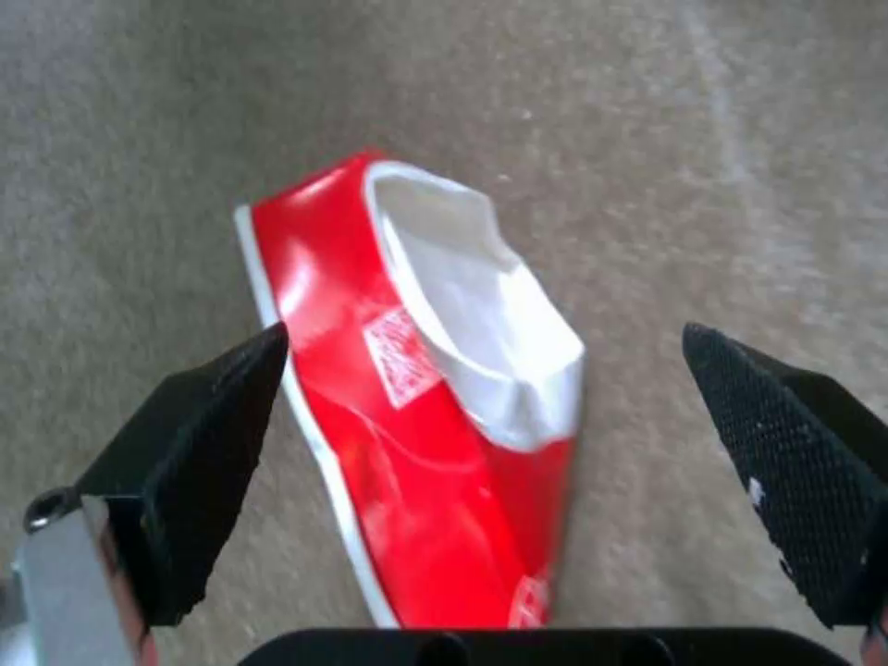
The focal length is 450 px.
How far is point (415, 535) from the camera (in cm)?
16.5
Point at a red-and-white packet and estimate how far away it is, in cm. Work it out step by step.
Location: (433, 376)
Endpoints: (309, 443), (579, 339)
Span in the image = sqrt((579 - 309)^2 + (443 - 339)^2) = 289 px
True span ≈ 11.9 cm
Depth = focal length * true span / span in the image = 450 * 11.9 / 289 = 18.5 cm
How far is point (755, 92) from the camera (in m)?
0.240
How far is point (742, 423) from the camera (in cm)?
9.6
